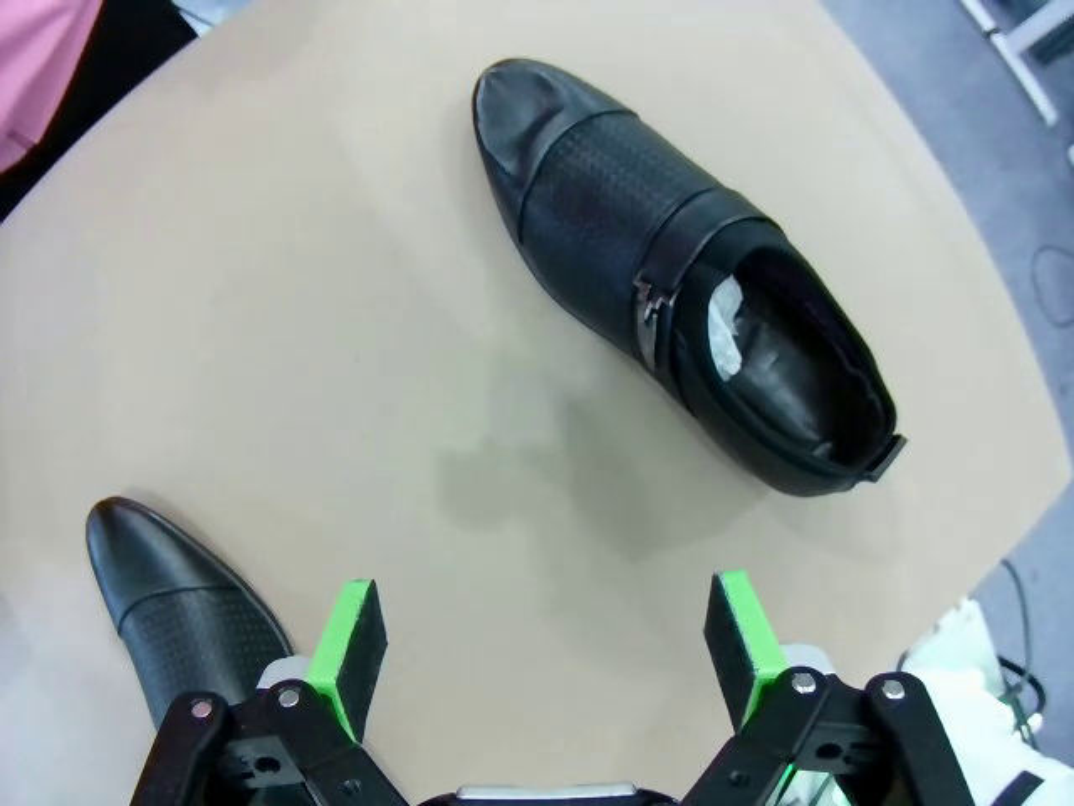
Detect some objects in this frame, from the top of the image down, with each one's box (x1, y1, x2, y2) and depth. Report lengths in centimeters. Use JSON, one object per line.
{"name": "black leather shoe", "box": [473, 59, 905, 495], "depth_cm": 23.3}
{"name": "black leather shoe", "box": [87, 497, 294, 725], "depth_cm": 27.5}

